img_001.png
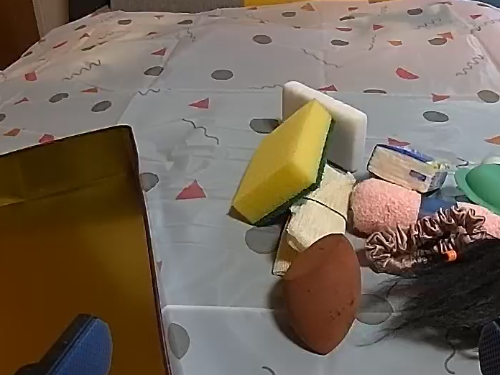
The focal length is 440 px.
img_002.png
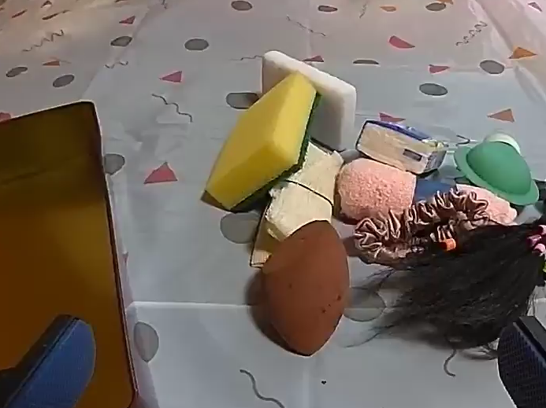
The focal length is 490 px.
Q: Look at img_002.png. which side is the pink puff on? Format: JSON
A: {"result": "right"}
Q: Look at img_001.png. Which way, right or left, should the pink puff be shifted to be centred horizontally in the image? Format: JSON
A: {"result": "left"}
